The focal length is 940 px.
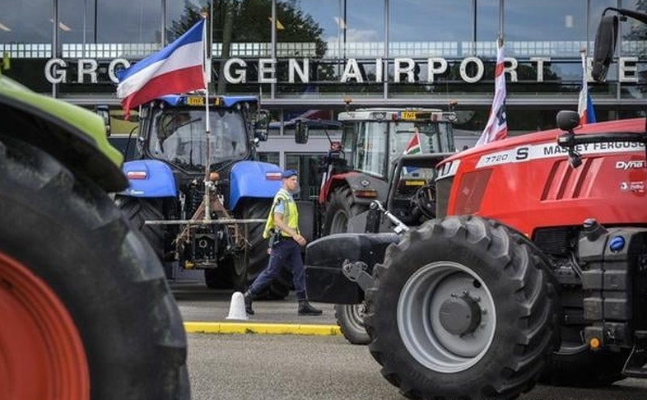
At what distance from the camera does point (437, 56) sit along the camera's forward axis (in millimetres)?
20969

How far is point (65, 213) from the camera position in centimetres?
254

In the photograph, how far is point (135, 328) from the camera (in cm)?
258

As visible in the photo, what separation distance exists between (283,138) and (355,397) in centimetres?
1475

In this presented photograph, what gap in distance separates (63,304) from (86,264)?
0.13 metres

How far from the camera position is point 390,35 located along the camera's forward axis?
21.3m

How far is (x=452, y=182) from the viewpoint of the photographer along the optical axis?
778 centimetres

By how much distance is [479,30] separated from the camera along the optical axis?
832 inches

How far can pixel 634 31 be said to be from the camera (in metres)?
19.8

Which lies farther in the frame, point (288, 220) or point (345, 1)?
point (345, 1)

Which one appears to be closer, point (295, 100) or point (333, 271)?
point (333, 271)

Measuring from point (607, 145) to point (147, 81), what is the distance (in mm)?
8087

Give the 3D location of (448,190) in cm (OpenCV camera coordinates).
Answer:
(105, -8, 797)

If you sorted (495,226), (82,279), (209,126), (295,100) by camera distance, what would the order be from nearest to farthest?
1. (82,279)
2. (495,226)
3. (209,126)
4. (295,100)

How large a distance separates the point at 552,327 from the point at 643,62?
1575 cm

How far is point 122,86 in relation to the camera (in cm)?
1304

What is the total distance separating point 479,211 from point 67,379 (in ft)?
16.1

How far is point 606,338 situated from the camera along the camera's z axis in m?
5.56

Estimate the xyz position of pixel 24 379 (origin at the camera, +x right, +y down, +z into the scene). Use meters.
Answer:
(-0.82, 0.49, 2.59)

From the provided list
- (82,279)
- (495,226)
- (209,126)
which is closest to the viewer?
(82,279)

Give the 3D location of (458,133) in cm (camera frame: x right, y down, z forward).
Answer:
(292, -144, 2050)

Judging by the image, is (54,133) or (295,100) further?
(295,100)

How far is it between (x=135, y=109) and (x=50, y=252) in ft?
43.3
